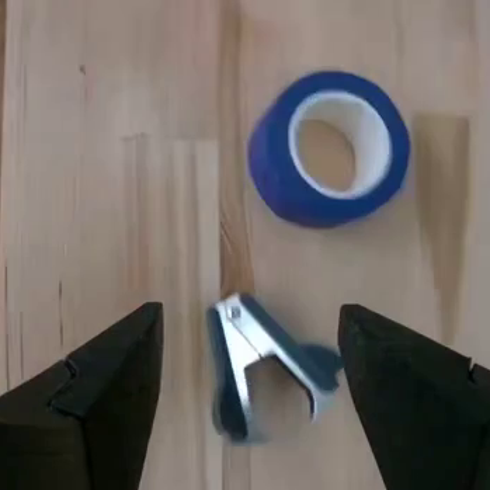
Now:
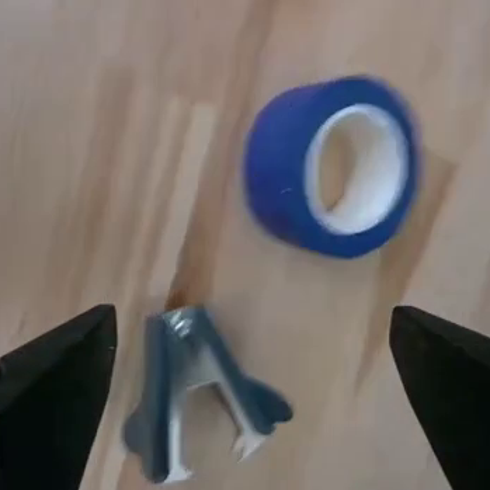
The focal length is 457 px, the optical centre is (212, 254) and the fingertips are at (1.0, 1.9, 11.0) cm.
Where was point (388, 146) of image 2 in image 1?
[365, 117]
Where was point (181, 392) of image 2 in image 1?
[244, 367]
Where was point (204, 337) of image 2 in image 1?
[254, 318]
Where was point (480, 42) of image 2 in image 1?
[445, 9]
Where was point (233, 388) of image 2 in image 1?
[290, 356]
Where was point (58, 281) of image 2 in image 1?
[126, 296]
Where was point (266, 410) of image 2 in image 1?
[325, 369]
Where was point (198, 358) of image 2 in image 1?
[253, 336]
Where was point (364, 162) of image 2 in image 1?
[355, 138]
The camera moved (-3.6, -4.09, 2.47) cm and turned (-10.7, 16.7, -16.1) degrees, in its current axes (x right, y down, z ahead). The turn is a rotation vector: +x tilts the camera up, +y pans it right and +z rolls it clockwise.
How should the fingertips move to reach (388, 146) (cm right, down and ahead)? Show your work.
In image 1: (365, 117)
Lens distortion: small
Without the rotation = (365, 117) rotated by (10.7, -16.7, 16.1) degrees = (276, 62)
Disparity in x = 276 - 388 = -112 px
Pixels from centre = 276 - 212 = 64 px
Depth = (focal length * move right - pixels from centre * move ahead) / disparity = (457 * (-3.6) - 64 * 2.47) / (-112) = (-1645.2 - 158.08) / (-112) = -1803.28 / (-112) = 16.1 cm
Right of the camera = (x - centre x) * depth / focal length = (388 - 212) * 16.1 / 457 = 6.2 cm
Down from the camera = (y - centre y) * depth / focal length = (146 - 254) * 16.1 / 457 = -3.8 cm
Offset = (right, down, depth) - fingertips = (6.2, -3.8, 16.1) - (1.0, 1.9, 11.0) = (5.2, -5.7, 5.1) cm
Would the fingertips close on that exact spot? no
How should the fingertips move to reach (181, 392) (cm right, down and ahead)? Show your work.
In image 1: (244, 367)
Lens distortion: small
Without the rotation = (244, 367) rotated by (10.7, -16.7, 16.1) degrees = (90, 268)
Disparity in y = 268 - 392 = -124 px
Pixels from centre = 268 - 254 = 14 px
Depth = (focal length * move down - pixels from centre * move ahead) / disparity = (457 * (-4.09) - 14 * 2.47) / (-124) = (-1869.13 - 34.58) / (-124) = -1903.71 / (-124) = 15.4 cm
Right of the camera = (x - centre x) * depth / focal length = (181 - 212) * 15.4 / 457 = -1.0 cm
Down from the camera = (y - centre y) * depth / focal length = (392 - 254) * 15.4 / 457 = 4.7 cm
Offset = (right, down, depth) - fingertips = (-1.0, 4.7, 15.4) - (1.0, 1.9, 11.0) = (-2.0, 2.8, 4.4) cm
Would the fingertips close on that exact spot? no
